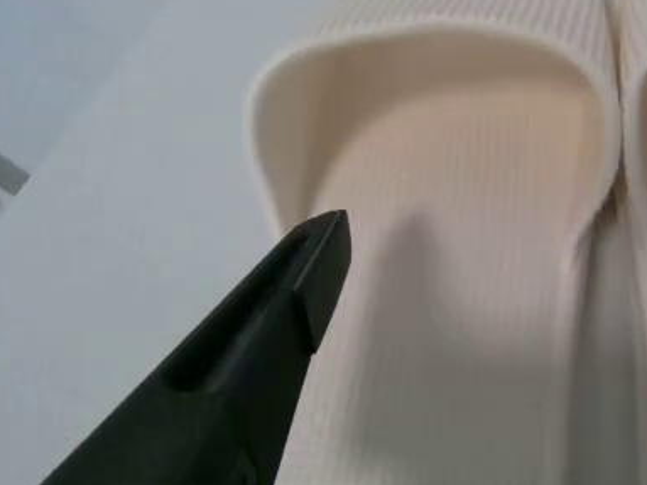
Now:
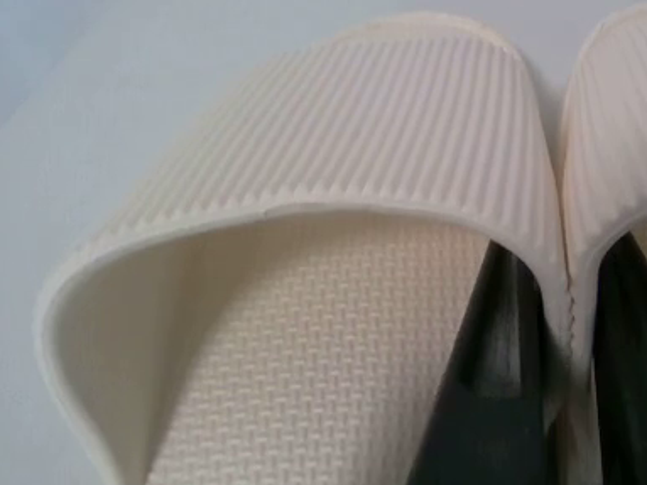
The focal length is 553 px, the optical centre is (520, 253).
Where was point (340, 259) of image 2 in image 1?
[384, 115]
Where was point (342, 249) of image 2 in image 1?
[385, 106]
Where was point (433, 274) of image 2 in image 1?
[465, 127]
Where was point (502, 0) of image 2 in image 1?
out of view
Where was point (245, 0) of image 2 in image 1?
out of view
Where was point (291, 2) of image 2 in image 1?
out of view
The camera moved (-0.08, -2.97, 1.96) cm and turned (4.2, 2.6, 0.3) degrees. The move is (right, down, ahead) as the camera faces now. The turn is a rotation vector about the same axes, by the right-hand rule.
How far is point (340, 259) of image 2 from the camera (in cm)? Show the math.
In image 1: (384, 115)
Lens distortion: small
Corrected for the turn = (384, 115) rotated by (-4.2, -2.6, -0.3) degrees = (359, 157)
Disparity in y = 157 - 259 = -102 px
Pixels from centre = 157 - 253 = -96 px
Depth = (focal length × move down - pixels from centre × move ahead) / disparity = (553 × (-2.97) - (-96) × 1.96) / (-102) = (-1642.41 - (-188.16)) / (-102) = -1454.25 / (-102) = 14.3 cm
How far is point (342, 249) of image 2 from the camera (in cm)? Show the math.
In image 1: (385, 106)
Lens distortion: small
Corrected for the turn = (385, 106) rotated by (-4.2, -2.6, -0.3) degrees = (360, 148)
Disparity in y = 148 - 249 = -101 px
Pixels from centre = 148 - 253 = -105 px
Depth = (focal length × move down - pixels from centre × move ahead) / disparity = (553 × (-2.97) - (-105) × 1.96) / (-101) = (-1642.41 - (-205.8)) / (-101) = -1436.61 / (-101) = 14.2 cm
